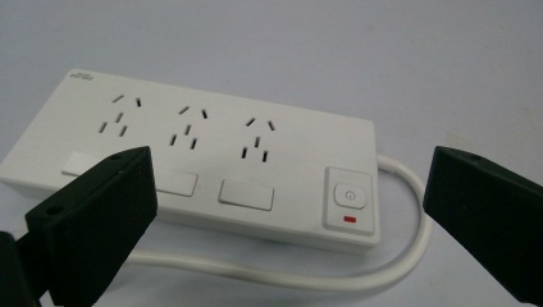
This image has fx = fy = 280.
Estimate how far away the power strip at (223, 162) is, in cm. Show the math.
Actual size ~ 21.3 cm
Opposite edges: (27, 128), (377, 190)
Size in pixels = sqrt((377 - 27)**2 + (190 - 128)**2) = 355 px
Depth = focal length * actual size / size in pixels = 280 * 21.3 / 355 = 16.8 cm
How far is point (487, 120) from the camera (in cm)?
23.4
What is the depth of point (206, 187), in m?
0.16
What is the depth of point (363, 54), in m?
0.26
